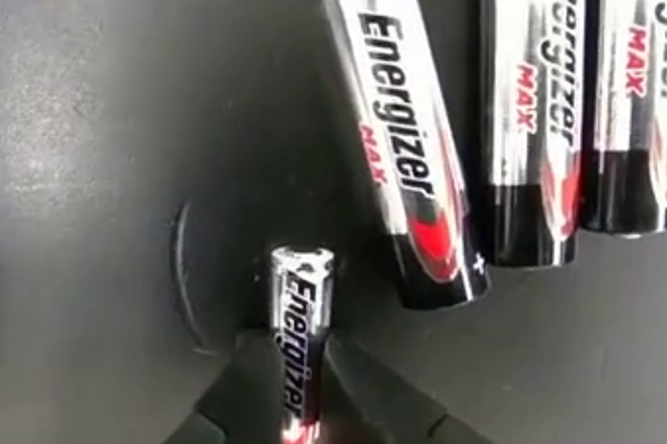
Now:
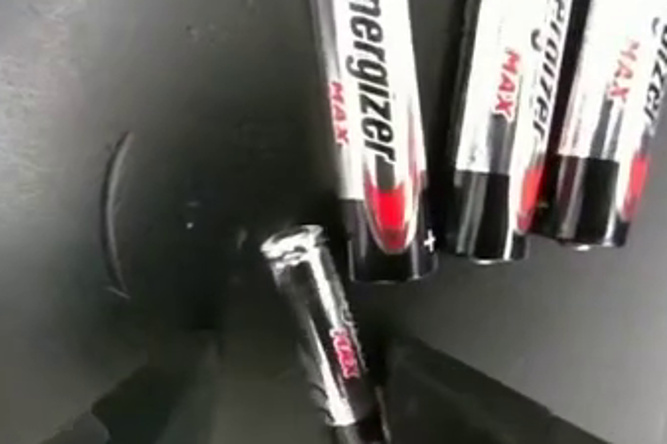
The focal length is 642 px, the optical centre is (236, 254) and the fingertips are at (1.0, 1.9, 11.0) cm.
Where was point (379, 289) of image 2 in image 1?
[439, 315]
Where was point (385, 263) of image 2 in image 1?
[438, 291]
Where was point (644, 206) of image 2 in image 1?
out of view
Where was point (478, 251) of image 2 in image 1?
[526, 260]
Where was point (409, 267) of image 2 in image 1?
[462, 291]
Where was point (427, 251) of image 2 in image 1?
[478, 274]
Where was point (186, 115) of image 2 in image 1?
[234, 180]
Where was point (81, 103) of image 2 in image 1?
[138, 187]
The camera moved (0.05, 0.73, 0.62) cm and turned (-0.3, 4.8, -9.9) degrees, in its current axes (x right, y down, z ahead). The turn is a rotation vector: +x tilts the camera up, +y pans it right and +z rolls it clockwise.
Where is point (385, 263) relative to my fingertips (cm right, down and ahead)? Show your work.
In image 1: (438, 291)
Lens distortion: small
With the camera's turn undone = (438, 291) rotated by (0.3, -4.8, 9.9) degrees = (372, 316)
Disparity in y = 316 − 263 = 53 px
Pixels from centre = 316 − 254 = 62 px
Depth = (focal length × move down − pixels from centre × move ahead) ÷ disparity = (642 × 0.73 − 62 × 0.62) ÷ 53 = (468.66 − 38.44) ÷ 53 = 430.22 ÷ 53 = 8.1 cm
Right of the camera = (x − centre x) × depth ÷ focal length = (385 − 236) × 8.1 ÷ 642 = 1.9 cm
Down from the camera = (y − centre y) × depth ÷ focal length = (263 − 254) × 8.1 ÷ 642 = 0.1 cm
Offset = (right, down, depth) − fingertips = (1.9, 0.1, 8.1) − (1.0, 1.9, 11.0) = (0.9, -1.8, -2.9) cm
If I closed now, would that point be between the fingertips? no
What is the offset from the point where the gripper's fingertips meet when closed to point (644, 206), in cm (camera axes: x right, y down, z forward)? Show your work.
In image 1: out of view, so can't triangulate
Depth by eye ≈ 9.6 cm
Right of the camera = (x − centre x) × depth ÷ focal length = (644 − 236) × 9.6 ÷ 642 = 6.1 cm
Down from the camera = (y − centre y) × depth ÷ focal length = (206 − 254) × 9.6 ÷ 642 = -0.7 cm
Offset = (right, down, depth) − fingertips = (6.1, -0.7, 9.6) − (1.0, 1.9, 11.0) = (5.1, -2.6, -1.4) cm
If I closed now, would that point be between the fingertips? no
